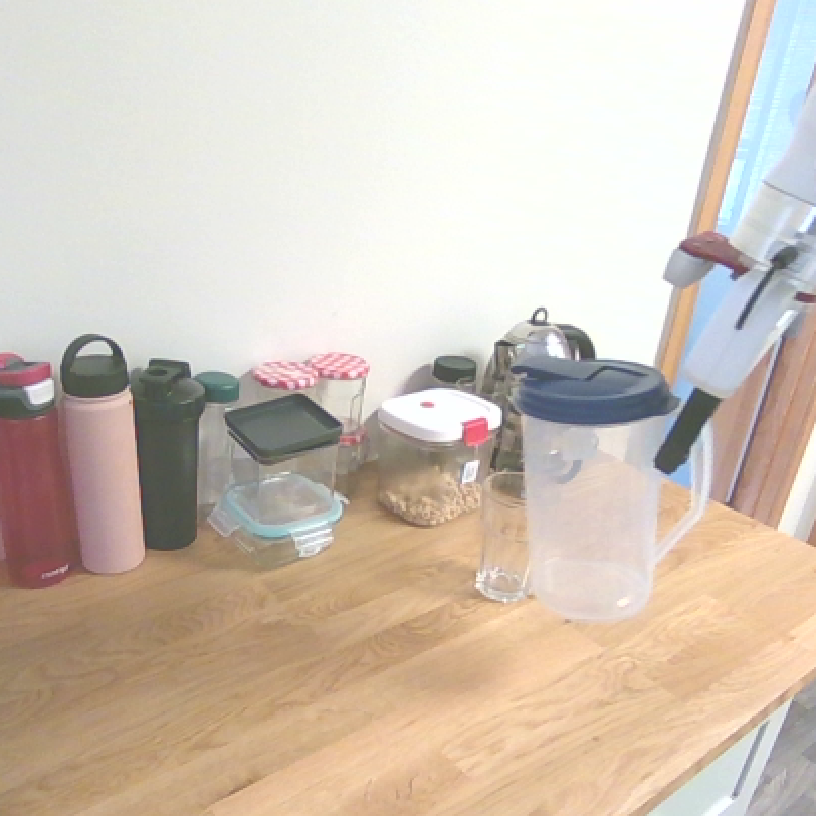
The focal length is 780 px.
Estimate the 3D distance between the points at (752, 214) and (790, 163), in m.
0.037
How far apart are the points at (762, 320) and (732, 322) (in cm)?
1.7
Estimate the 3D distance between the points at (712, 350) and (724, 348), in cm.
0.7
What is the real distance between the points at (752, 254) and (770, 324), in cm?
7.2
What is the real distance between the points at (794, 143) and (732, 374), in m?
0.160
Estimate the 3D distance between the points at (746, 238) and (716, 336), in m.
0.088
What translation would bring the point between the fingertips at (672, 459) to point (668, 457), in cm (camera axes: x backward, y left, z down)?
0.9, 0.7, -0.1
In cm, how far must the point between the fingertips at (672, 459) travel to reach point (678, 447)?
2.2
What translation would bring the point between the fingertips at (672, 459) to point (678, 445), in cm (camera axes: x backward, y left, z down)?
2.0, 0.4, -1.1
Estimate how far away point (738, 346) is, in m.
0.505
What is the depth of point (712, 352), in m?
0.515
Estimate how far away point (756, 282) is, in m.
0.501
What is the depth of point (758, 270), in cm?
52.6
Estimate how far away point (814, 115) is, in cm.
49.9
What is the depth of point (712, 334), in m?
0.512
